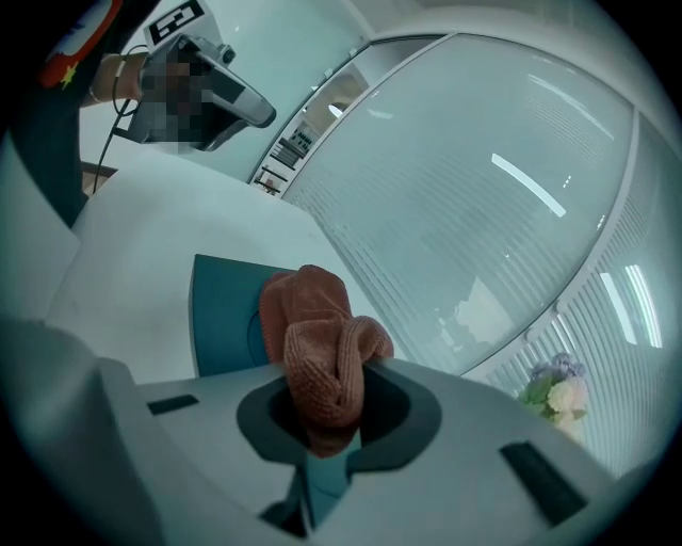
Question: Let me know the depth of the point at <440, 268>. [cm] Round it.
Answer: Approx. 38 centimeters

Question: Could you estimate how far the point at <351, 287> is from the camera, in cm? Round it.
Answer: Approx. 45 centimeters

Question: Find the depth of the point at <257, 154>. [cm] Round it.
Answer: Approx. 125 centimeters

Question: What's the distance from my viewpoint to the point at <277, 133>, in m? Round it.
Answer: Approx. 1.20 meters

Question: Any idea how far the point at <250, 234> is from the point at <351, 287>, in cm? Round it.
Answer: Approx. 29 centimeters

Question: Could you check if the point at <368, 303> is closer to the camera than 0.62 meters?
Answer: Yes

